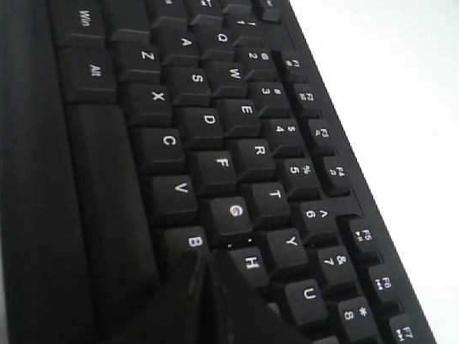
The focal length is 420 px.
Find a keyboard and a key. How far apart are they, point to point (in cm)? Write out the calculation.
Keyboard: pixel (169, 127), depth ≈ 15.4 cm
Key: pixel (87, 80), depth ≈ 14.5 cm
Offset across the image ≈ 3.1 cm
Depth offset = 15.4 - 14.5 = 0.9 cm
Total distance = √(offset across the image² + depth offset²) = √(3.1² + 0.9²) = 3.2 cm
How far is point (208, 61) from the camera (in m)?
0.175
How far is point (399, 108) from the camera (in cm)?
26.7
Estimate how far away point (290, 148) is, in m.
0.172
